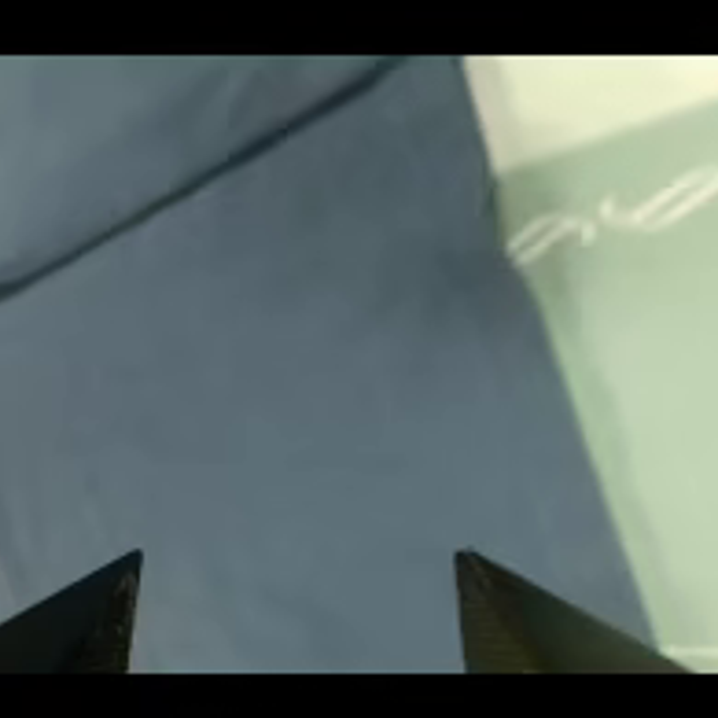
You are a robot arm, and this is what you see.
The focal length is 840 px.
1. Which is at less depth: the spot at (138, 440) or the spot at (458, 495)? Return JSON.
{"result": "spot at (458, 495)"}
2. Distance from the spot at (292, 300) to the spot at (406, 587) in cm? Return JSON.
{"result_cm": 10.1}
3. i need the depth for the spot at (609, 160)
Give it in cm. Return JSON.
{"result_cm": 21.2}
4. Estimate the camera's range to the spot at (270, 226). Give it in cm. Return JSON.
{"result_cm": 26.6}
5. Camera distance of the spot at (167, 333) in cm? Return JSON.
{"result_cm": 30.0}
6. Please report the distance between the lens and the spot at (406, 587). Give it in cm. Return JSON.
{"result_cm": 27.5}
